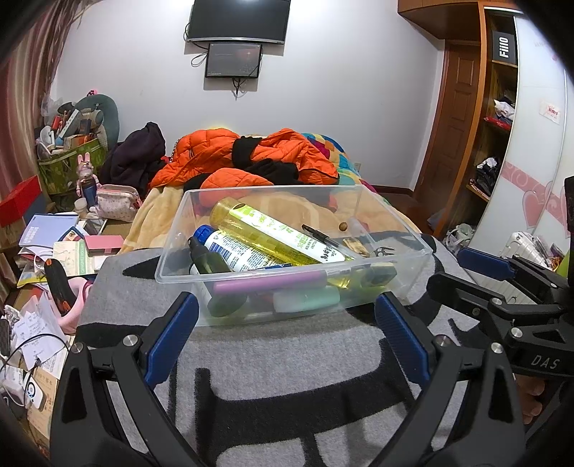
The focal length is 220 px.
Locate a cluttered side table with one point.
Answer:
[57,244]

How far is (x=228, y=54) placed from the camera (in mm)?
1169

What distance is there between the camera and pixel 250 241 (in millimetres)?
245

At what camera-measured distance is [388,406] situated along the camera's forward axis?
13.2 cm

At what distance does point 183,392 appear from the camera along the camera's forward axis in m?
0.131

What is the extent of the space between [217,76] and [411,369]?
5.841 ft

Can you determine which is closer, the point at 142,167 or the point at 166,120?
the point at 142,167

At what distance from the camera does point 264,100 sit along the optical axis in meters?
1.522

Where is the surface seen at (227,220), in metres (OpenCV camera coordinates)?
(-0.067, -0.013, 0.244)

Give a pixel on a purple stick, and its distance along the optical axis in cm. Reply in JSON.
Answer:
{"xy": [269, 282], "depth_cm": 16.6}

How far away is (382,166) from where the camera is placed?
84.74 inches

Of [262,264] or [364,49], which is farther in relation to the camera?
[364,49]

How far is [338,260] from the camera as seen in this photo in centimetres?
23.1

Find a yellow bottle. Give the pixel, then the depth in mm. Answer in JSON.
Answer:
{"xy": [272, 233], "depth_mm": 236}

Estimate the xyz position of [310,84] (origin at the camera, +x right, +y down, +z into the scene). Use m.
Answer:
(0.191, -1.204, 1.506)

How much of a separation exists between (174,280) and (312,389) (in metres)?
0.142

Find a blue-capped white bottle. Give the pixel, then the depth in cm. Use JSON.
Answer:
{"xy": [233, 248], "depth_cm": 23.9}

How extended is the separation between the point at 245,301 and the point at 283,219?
162mm

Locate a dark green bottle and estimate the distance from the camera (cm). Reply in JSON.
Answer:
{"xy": [206, 256], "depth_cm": 22.3}

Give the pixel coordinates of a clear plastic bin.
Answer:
[395,230]

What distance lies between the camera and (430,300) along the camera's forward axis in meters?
0.236

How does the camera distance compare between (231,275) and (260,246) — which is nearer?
(231,275)

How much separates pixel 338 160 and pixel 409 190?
1833 mm
